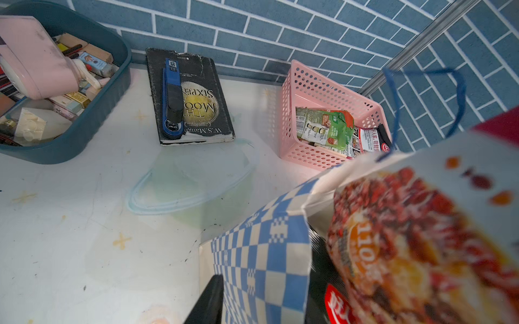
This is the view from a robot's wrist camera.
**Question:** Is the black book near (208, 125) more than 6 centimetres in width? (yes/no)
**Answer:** Yes

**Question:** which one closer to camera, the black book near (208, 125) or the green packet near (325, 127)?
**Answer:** The black book

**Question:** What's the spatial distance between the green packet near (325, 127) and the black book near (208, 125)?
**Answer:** 30.6 centimetres

